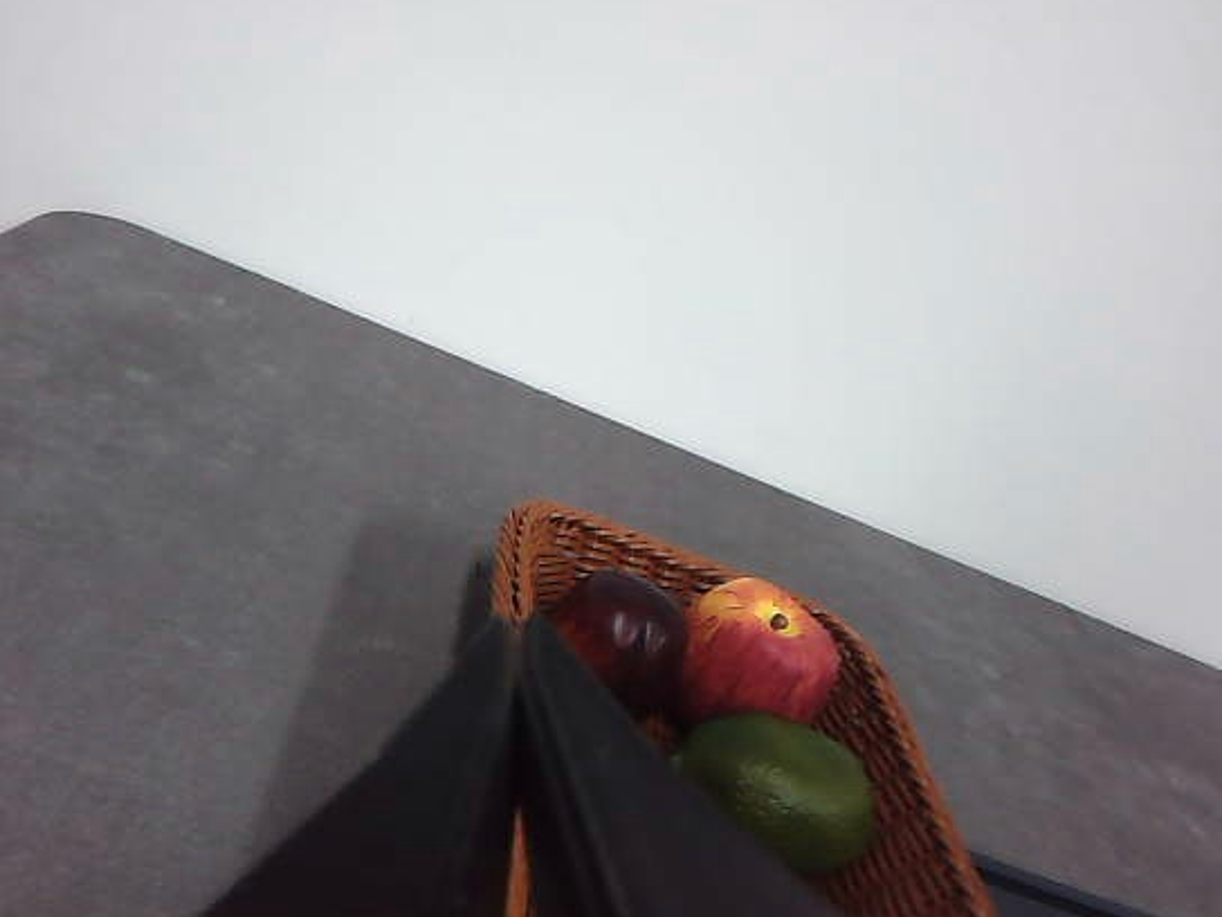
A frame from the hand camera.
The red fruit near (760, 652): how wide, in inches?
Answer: 2.5
